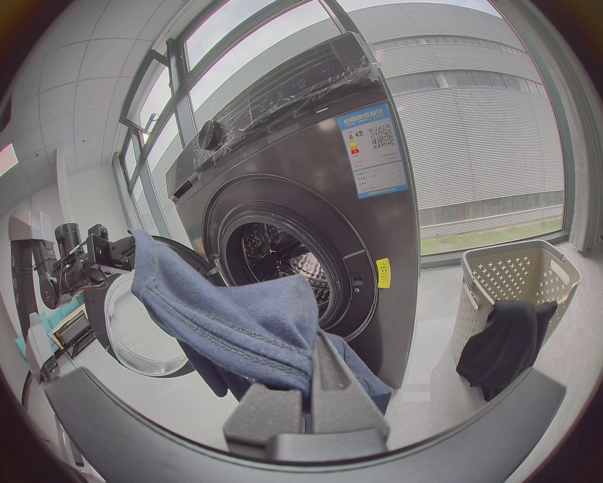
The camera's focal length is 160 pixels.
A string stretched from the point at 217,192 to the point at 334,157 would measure 0.255 meters.
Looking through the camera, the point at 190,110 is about 1.109 meters away.
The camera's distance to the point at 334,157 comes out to 0.200 meters.
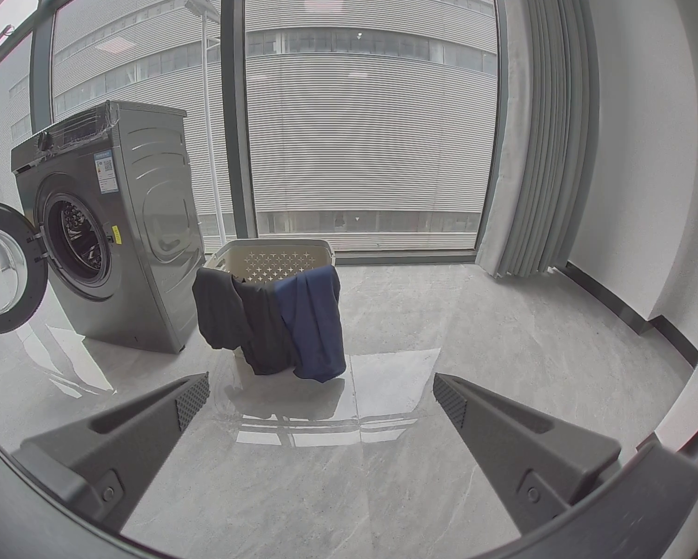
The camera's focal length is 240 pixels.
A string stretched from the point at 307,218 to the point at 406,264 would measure 0.660 meters.
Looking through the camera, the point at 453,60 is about 0.955 meters away.
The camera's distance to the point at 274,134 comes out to 1.057 meters.
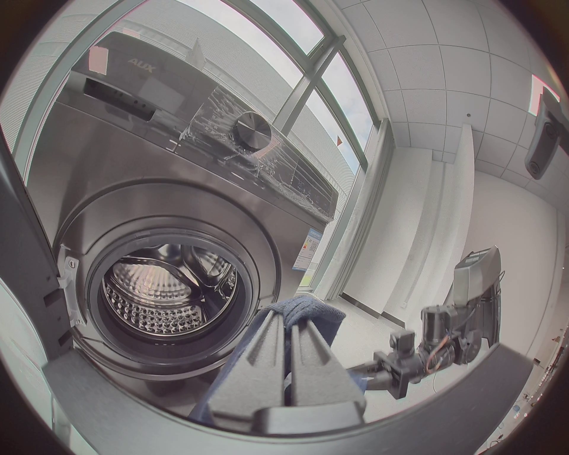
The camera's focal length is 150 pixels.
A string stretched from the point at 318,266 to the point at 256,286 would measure 1.884 meters.
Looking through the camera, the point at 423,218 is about 1.812 meters away.
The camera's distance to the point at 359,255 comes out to 2.151 meters.
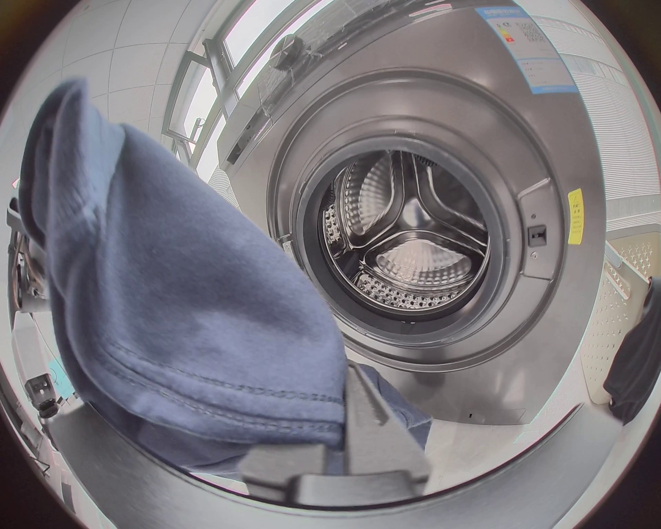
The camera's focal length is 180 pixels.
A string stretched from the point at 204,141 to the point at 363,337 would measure 2.615 meters.
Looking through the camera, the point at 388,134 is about 0.165 meters away.
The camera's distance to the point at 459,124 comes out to 0.122 meters.
